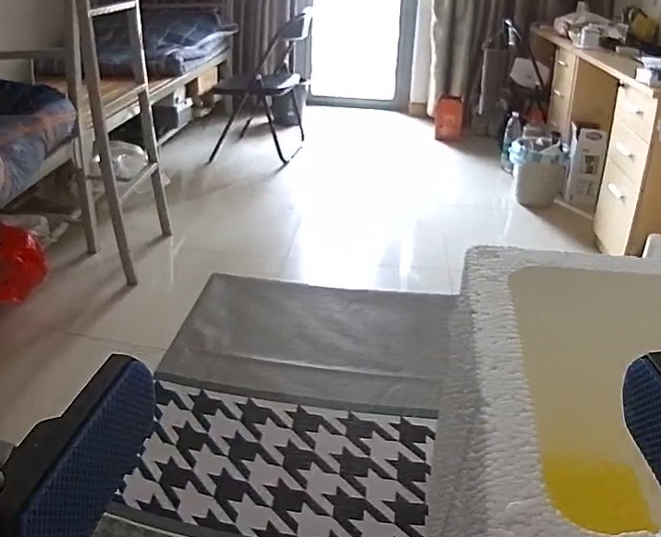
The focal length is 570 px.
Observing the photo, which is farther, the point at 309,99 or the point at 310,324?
the point at 309,99

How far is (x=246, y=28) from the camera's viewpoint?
344.1cm

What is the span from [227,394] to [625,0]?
3563 mm

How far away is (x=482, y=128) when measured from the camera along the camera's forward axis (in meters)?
3.247

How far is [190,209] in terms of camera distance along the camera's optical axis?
237.1 centimetres

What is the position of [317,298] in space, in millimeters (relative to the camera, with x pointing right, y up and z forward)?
(-12, -27, 509)

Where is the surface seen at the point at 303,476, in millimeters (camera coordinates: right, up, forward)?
(-18, -129, 336)

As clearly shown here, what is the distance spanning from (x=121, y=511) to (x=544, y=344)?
254mm

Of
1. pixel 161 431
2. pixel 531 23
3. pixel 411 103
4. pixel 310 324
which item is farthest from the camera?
pixel 411 103

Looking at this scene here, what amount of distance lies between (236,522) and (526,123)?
2.915m

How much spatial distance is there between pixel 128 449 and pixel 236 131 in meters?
3.309

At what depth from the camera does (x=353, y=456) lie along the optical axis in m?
0.353

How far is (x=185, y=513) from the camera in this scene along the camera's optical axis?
0.305 meters

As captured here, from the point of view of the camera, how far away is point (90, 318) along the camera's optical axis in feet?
5.438

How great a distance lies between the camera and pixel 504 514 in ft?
0.440

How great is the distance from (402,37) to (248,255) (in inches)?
88.86

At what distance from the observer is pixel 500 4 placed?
3.223 meters

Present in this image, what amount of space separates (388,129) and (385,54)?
2.076 ft

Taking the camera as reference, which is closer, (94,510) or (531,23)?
(94,510)

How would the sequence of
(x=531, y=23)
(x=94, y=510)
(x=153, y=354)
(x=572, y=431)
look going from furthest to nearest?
(x=531, y=23) > (x=153, y=354) > (x=572, y=431) > (x=94, y=510)

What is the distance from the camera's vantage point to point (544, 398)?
26.9cm

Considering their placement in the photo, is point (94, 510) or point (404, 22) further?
point (404, 22)

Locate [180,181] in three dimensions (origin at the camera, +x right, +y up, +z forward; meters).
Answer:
(-0.715, 0.397, 2.620)
